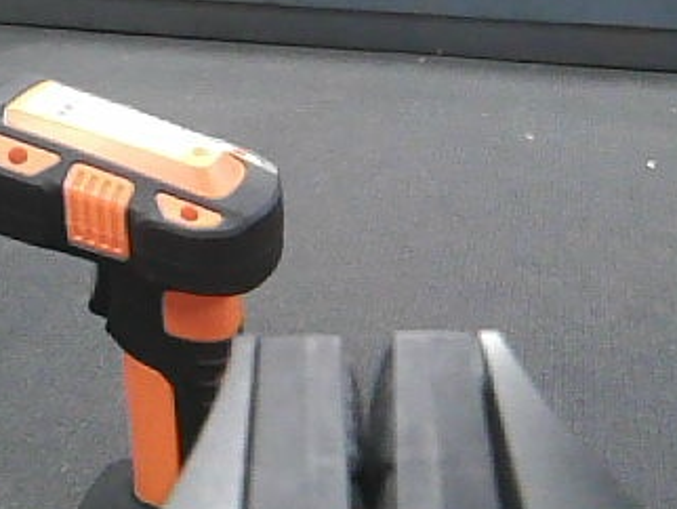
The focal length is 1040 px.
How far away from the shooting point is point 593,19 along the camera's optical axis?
914mm

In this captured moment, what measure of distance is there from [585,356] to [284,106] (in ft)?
1.28

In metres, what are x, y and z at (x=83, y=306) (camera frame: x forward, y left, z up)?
(0.587, 0.140, -0.027)

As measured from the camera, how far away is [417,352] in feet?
0.38

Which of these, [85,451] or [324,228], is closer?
[85,451]

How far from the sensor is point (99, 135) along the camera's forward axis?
0.35m

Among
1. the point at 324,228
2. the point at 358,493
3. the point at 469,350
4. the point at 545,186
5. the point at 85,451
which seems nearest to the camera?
the point at 358,493

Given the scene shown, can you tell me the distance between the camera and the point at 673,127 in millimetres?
807

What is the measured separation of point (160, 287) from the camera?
1.126ft

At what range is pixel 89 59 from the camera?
3.122 ft

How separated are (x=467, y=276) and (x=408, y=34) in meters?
0.41

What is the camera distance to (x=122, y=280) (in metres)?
0.36

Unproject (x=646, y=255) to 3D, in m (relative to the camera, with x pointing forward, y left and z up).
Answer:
(0.633, -0.185, 0.000)

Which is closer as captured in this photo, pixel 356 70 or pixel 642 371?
pixel 642 371

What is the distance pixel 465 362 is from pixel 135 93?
79.8 cm

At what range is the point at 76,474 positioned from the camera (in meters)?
0.47

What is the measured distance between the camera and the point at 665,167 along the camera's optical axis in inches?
29.19

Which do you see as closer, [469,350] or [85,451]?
[469,350]

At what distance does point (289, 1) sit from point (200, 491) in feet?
2.99

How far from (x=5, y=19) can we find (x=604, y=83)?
591 millimetres

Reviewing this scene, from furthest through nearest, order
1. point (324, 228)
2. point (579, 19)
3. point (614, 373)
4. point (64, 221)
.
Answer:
1. point (579, 19)
2. point (324, 228)
3. point (614, 373)
4. point (64, 221)

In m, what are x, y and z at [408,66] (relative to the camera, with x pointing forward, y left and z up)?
(0.938, -0.063, 0.170)

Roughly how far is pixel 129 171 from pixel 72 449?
0.615 feet
